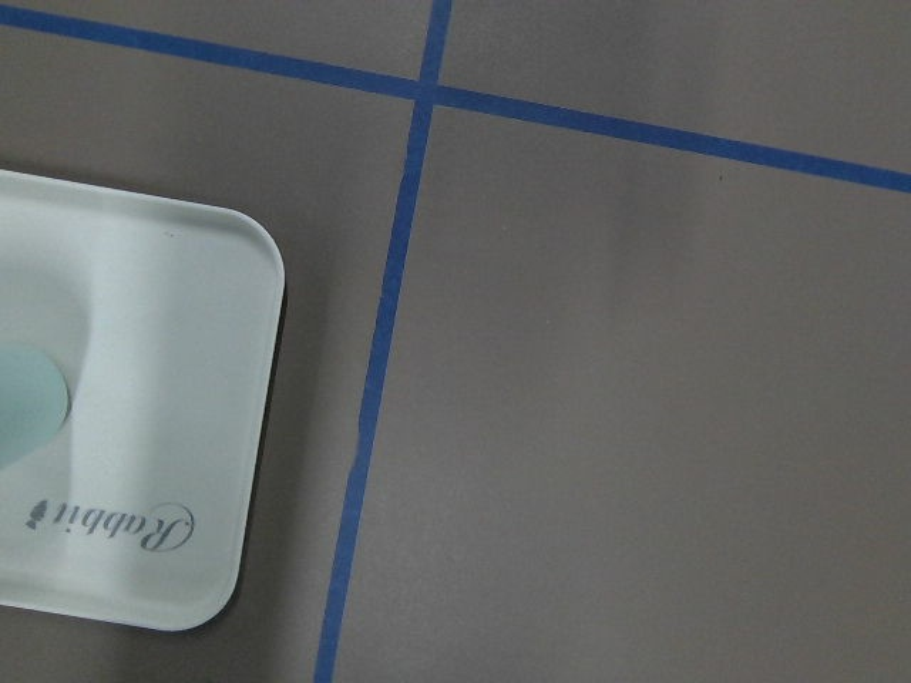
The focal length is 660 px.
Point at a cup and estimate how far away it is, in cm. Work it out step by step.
Pixel: (23, 404)
Edges: (35, 349), (35, 450)
Size in the image = 450 - 349 = 101 px
Real size ≈ 5.4 cm
Distance = focal length · real size / size in the image = 660 · 5.4 / 101 = 35.3 cm
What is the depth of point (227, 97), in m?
0.346
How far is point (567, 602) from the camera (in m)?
0.366
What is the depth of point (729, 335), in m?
0.360
